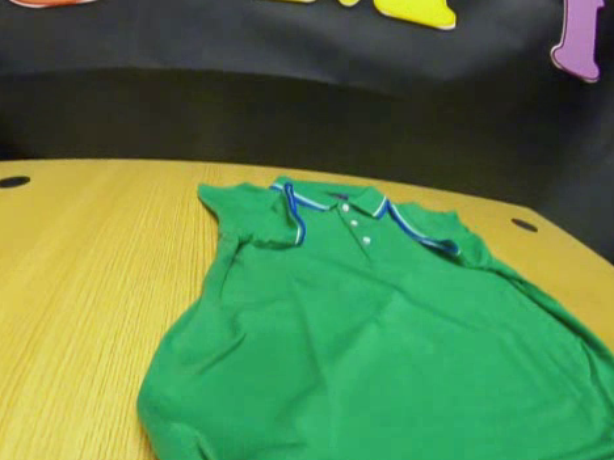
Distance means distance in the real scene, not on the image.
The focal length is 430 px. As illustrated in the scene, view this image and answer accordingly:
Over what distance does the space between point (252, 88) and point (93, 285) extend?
1.505 feet

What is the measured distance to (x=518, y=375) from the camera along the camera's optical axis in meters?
0.260

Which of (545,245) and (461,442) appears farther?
(545,245)

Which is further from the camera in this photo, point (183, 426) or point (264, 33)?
point (264, 33)

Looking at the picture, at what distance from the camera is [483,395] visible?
0.769 feet

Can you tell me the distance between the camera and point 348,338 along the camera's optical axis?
0.864 ft

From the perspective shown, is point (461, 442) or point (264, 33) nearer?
point (461, 442)

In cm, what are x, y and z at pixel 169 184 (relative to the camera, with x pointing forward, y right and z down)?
(52.3, -17.4, -7.2)

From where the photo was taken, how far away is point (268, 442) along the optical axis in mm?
170

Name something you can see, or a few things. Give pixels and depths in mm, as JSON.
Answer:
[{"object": "shirt", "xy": [402, 367], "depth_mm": 246}]

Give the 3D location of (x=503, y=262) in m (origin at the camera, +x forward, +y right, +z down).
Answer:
(0.447, 0.227, 0.032)

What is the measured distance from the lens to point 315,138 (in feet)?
2.198

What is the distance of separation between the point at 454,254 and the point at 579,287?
7.73 inches

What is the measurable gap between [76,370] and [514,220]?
0.688 m

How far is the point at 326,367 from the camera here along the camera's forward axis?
9.04 inches

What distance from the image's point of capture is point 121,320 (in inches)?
9.52

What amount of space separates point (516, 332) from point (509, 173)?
1.713 ft

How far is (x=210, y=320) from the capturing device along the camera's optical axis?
0.834 ft
